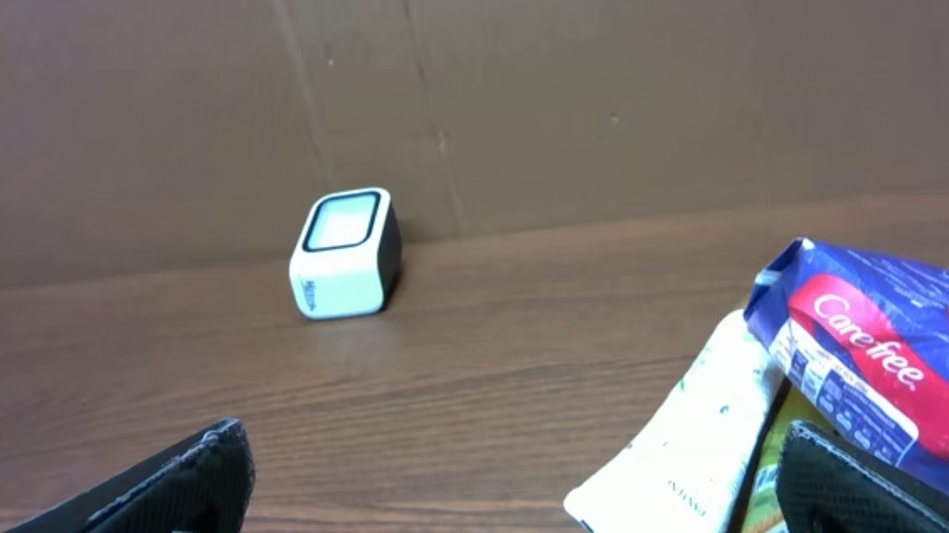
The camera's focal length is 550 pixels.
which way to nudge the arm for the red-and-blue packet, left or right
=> right
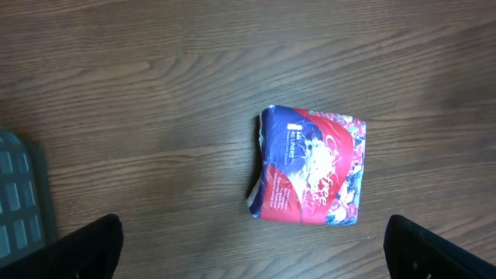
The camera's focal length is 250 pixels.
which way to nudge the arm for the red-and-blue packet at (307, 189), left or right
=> right
